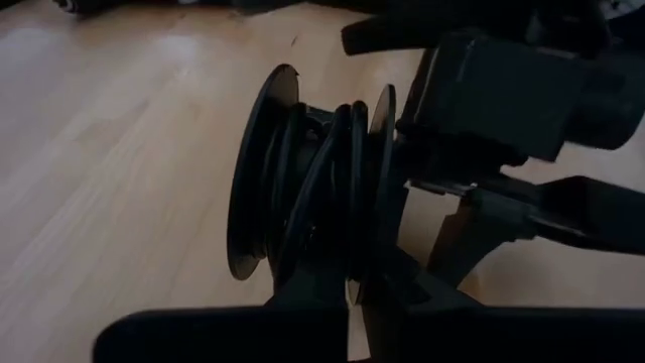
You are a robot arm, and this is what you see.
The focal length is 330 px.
How far off is point (205, 48) from whoever took this picture? (in inches) Round it. Leave out the unit.
Answer: 13
Would point (422, 93) be farther from the viewpoint than point (149, 18)?
Answer: no
which is nearer, point (79, 202) or point (569, 18)
Answer: point (569, 18)
